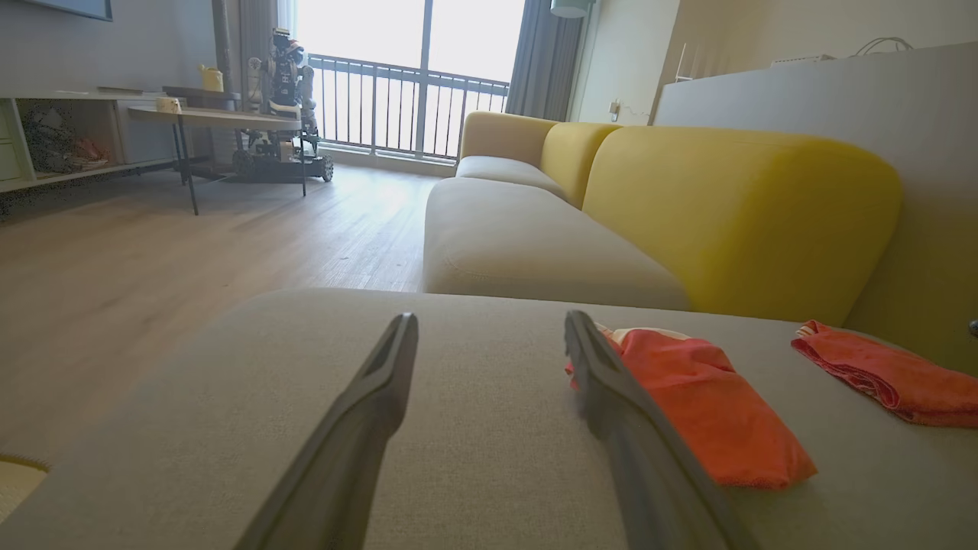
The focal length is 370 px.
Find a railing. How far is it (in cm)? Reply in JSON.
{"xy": [392, 108], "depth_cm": 382.2}
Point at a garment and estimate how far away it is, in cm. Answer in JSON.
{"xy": [877, 369], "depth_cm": 41.3}
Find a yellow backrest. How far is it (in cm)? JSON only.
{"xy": [759, 211], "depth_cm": 72.6}
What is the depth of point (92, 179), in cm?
203.2
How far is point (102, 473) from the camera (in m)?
0.237
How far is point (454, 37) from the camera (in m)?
3.593
